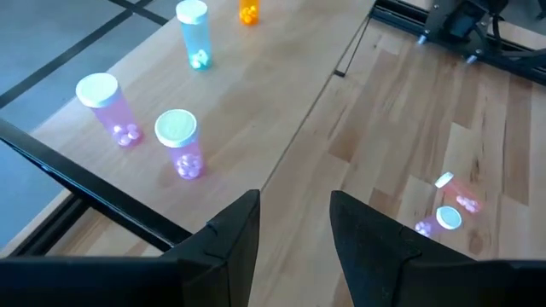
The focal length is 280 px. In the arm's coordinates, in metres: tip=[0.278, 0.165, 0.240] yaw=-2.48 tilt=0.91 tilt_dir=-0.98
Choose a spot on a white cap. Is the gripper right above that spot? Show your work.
White cap: at (177, 132)
Going straight down, the gripper lands at: (266, 285)
Offset right in the image ≈ -0.068 m
Offset up in the image ≈ 0.062 m
Image right, in the arm's axes = (cos(yaw), sin(yaw)) = (cos(-2.48), sin(-2.48)) = (-0.789, -0.614)
Image up, in the arm's axes = (-sin(yaw), cos(yaw)) = (0.614, -0.789)
Move = offset right × image right + offset up × image up = -0.068 × (-0.789, -0.614) + 0.062 × (0.614, -0.789) = (0.092, -0.007) m
Goal = tip + move = (0.278, 0.165) + (0.092, -0.007) = (0.370, 0.158) m
Length of the move = √(0.092² + (-0.007)²) = 0.092 m
Lined up (within 0.02 m)? 0.092 ≥ 0.02, so no
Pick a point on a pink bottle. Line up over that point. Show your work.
Pink bottle: at (99, 94)
Going straight down, the gripper lands at: (266, 285)
Offset right in the image ≈ -0.123 m
Offset up in the image ≈ 0.089 m
Image right, in the arm's axes = (cos(yaw), sin(yaw)) = (cos(-2.48), sin(-2.48)) = (-0.789, -0.614)
Image up, in the arm's axes = (-sin(yaw), cos(yaw)) = (0.614, -0.789)
Move = offset right × image right + offset up × image up = -0.123 × (-0.789, -0.614) + 0.089 × (0.614, -0.789) = (0.152, 0.005) m
Goal = tip + move = (0.278, 0.165) + (0.152, 0.005) = (0.430, 0.170) m
Length of the move = √(0.152² + 0.005²) = 0.152 m
Already lined up (within 0.02 m)? 0.152 ≥ 0.02, so no
